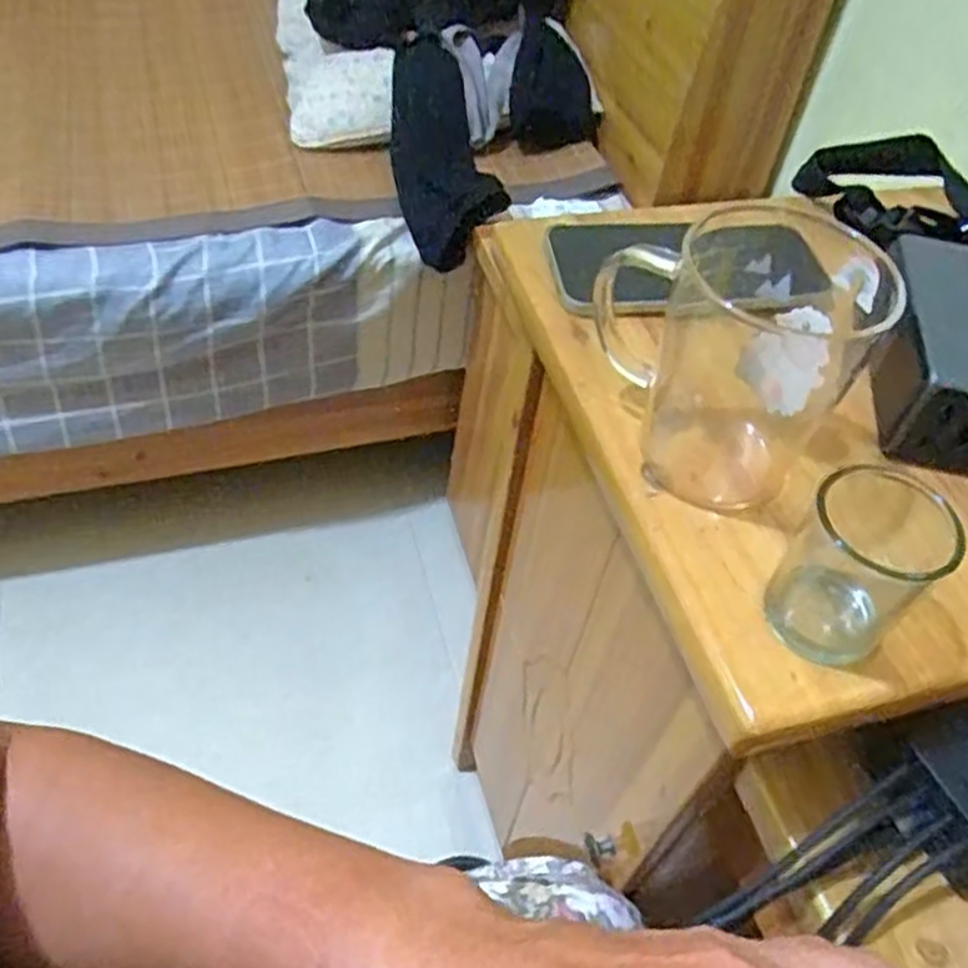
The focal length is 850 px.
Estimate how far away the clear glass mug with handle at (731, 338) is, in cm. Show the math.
Edge pixels: (593, 305), (906, 305)
Actual span ≈ 14.3 cm
Span in pixels = 906 − 593 = 313 px
Distance = focal length × actual span / span in pixels = 850 × 14.3 / 313 = 38.8 cm
